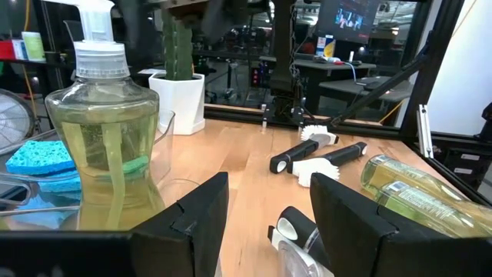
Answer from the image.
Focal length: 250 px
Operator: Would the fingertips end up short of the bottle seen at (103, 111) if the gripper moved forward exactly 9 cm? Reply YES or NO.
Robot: NO
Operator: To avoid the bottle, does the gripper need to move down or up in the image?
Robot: Down
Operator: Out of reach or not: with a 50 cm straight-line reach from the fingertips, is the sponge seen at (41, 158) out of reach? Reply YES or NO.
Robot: NO
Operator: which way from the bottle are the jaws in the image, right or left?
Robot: Right
